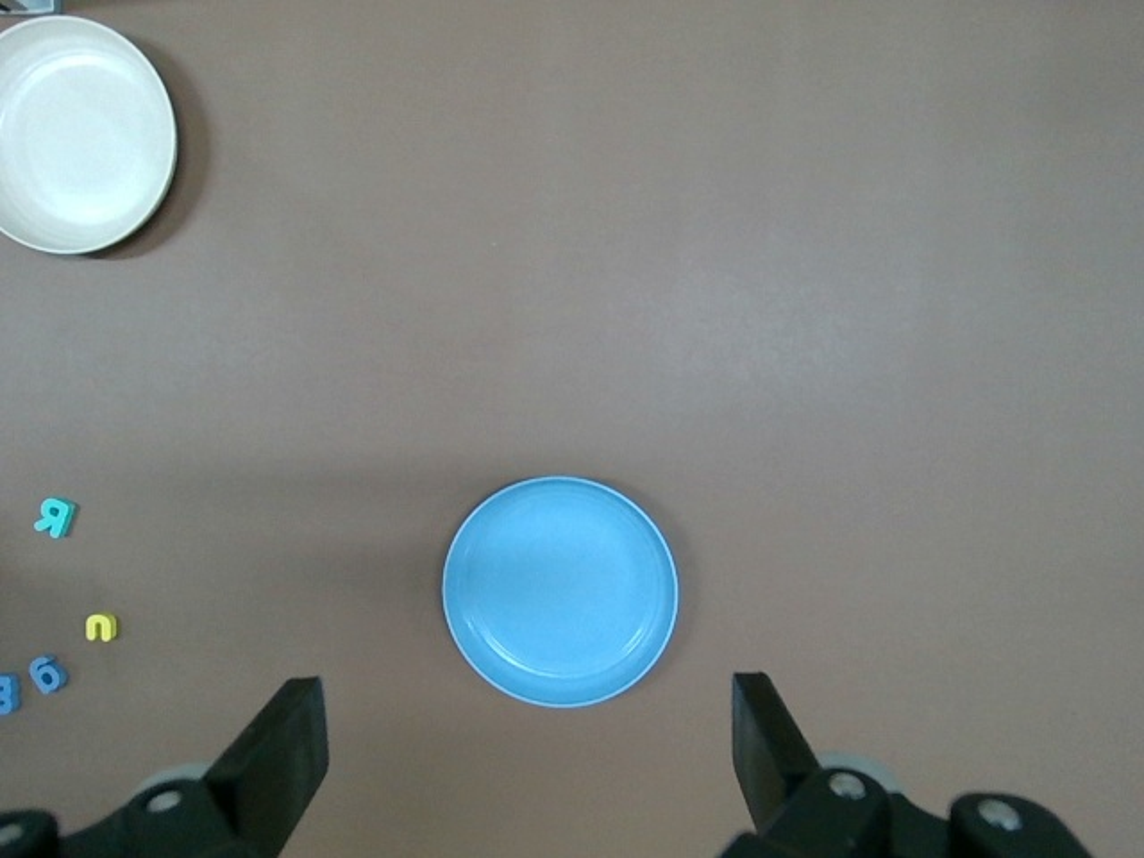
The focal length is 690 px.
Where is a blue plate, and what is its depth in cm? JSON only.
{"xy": [562, 588], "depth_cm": 59.6}
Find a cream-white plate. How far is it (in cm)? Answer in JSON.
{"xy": [90, 138], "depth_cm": 60.3}
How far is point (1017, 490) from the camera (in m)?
0.57
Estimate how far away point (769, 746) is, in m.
0.12
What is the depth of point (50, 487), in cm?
63.2
